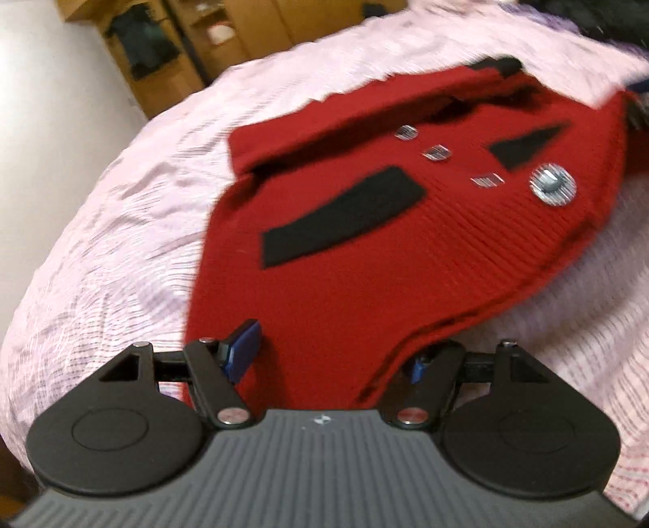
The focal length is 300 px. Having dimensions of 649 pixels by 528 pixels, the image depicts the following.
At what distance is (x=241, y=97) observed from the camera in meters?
0.718

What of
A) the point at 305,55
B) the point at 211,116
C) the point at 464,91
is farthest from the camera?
the point at 305,55

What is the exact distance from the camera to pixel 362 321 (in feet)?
0.448

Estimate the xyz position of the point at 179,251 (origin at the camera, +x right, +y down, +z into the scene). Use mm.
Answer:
(-136, -8, 264)

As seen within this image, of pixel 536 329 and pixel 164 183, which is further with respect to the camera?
pixel 164 183

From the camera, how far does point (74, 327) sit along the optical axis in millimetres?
267

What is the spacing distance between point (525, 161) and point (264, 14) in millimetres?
2862

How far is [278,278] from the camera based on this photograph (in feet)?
0.593

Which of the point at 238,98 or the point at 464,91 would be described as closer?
the point at 464,91

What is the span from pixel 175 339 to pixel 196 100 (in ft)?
3.941

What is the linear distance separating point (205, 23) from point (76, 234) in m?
2.994

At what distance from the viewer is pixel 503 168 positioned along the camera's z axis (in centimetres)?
19.6

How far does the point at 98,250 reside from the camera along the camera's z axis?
0.397m

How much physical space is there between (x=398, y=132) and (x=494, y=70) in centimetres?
17.0

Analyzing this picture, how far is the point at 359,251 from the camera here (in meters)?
0.174

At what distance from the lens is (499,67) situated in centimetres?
28.2

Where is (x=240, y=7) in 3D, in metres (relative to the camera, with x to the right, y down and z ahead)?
(-0.751, -2.229, 1.934)

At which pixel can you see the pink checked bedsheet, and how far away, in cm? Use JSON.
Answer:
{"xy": [102, 243], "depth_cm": 40.7}

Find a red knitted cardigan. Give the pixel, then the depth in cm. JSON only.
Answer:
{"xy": [364, 264], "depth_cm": 16.3}
